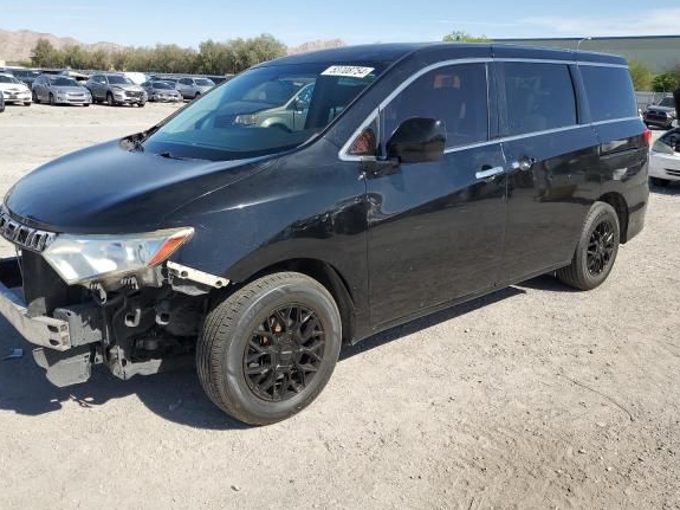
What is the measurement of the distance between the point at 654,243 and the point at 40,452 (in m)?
6.97

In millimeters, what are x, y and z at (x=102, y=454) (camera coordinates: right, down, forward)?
(-1161, 976, 3110)

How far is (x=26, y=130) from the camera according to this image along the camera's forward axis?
698 inches

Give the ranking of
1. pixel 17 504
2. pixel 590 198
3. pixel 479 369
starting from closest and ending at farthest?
pixel 17 504
pixel 479 369
pixel 590 198

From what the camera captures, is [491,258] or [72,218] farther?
[491,258]

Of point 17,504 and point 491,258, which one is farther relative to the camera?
point 491,258

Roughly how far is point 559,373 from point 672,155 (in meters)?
9.13

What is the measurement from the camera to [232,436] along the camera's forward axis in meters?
3.30

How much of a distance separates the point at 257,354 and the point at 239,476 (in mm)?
583

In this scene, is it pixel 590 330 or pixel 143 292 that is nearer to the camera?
pixel 143 292

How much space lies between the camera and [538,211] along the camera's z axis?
15.2ft

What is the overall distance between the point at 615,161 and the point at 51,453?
4.77 meters

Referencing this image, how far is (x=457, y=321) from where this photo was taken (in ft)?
16.0

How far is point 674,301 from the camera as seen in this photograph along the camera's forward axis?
5.50 metres

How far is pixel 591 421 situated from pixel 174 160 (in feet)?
8.97

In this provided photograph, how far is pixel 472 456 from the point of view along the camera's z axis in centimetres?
318

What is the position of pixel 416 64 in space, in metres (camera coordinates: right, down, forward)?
(0.46, -1.15, 3.84)

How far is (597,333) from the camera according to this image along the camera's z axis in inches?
188

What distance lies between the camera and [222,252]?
9.77ft

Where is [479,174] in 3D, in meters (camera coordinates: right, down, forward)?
(0.90, -0.52, 4.10)

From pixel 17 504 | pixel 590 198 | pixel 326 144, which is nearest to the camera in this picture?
pixel 17 504

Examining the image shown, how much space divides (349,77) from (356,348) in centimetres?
179

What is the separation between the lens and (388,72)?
3.72 meters
